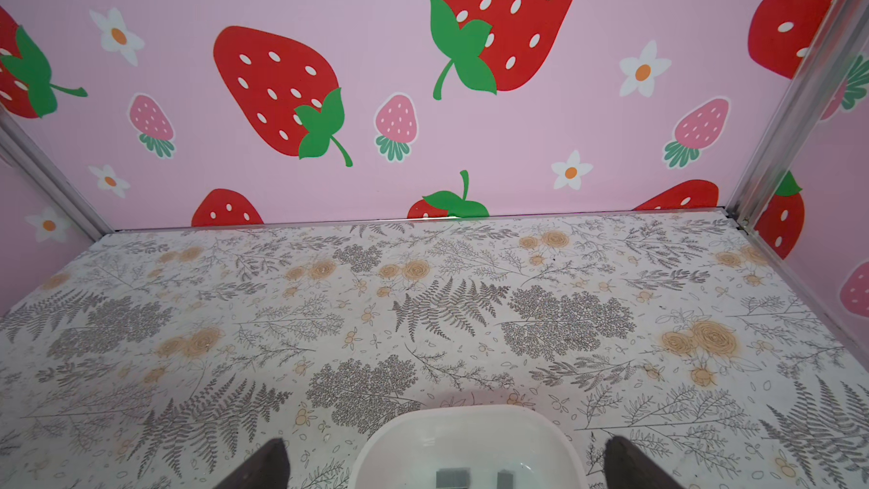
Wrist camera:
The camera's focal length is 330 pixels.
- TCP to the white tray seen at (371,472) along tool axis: 94 mm.
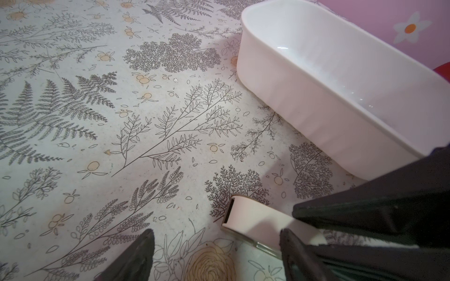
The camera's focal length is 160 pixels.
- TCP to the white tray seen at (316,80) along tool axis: 83 mm.
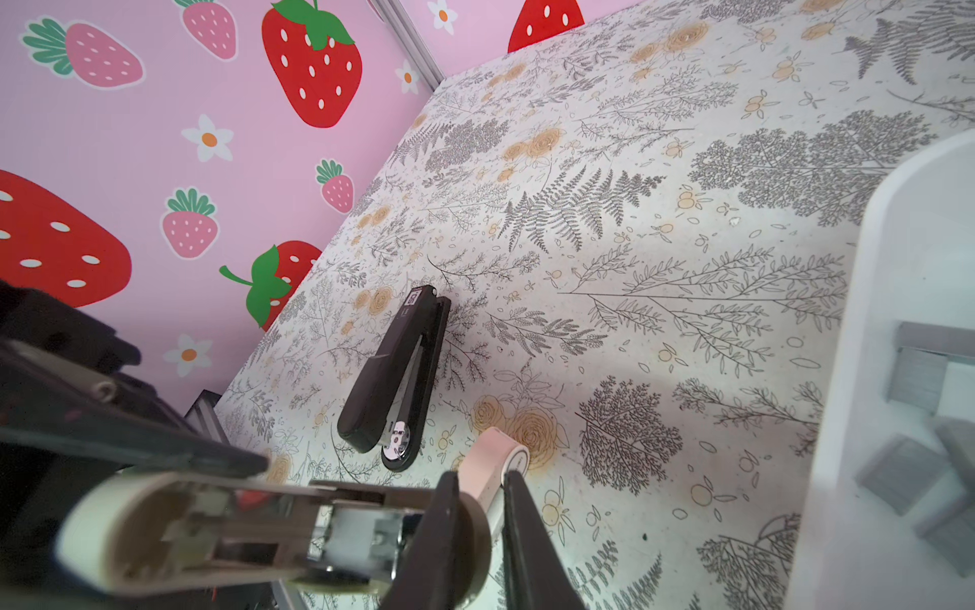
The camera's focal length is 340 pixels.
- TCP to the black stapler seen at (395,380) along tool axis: 158 mm.
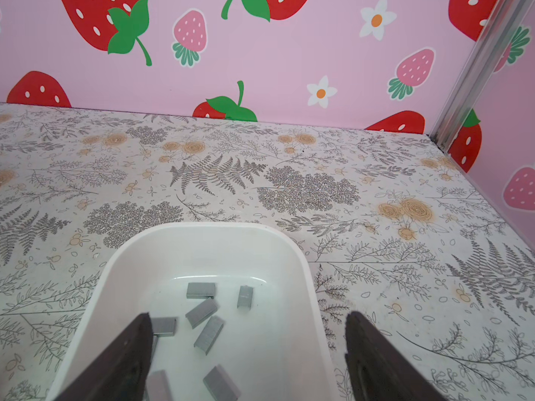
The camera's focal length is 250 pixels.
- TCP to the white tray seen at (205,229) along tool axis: 131 mm.
